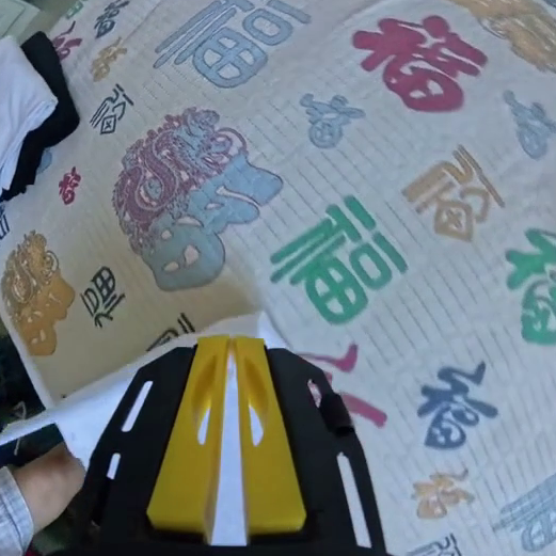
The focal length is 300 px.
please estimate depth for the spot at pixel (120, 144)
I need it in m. 0.280 metres
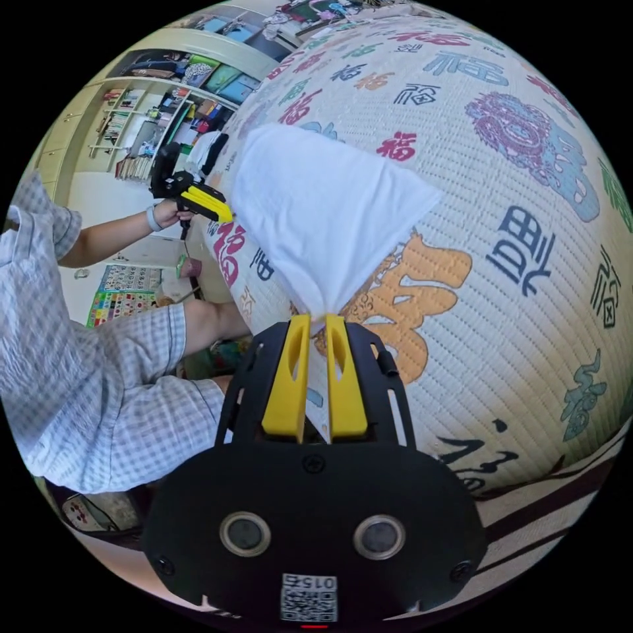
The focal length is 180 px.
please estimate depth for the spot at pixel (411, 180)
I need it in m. 0.130 metres
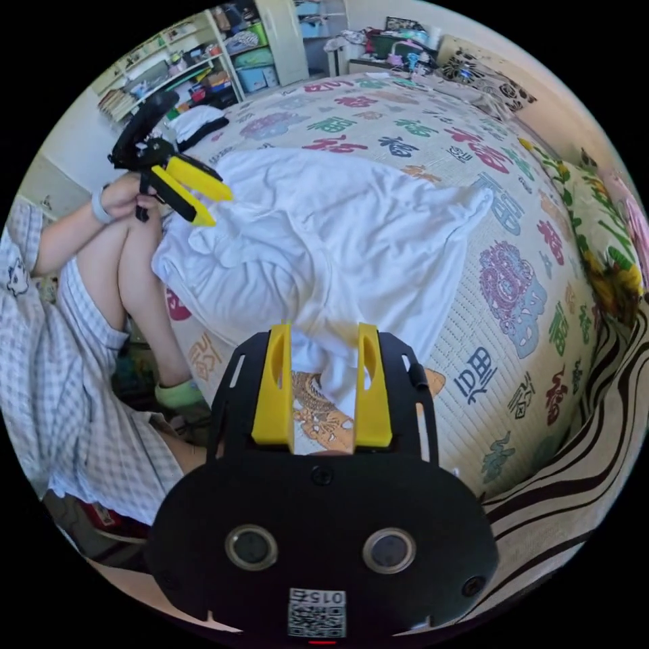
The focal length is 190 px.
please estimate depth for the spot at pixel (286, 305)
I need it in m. 0.215 metres
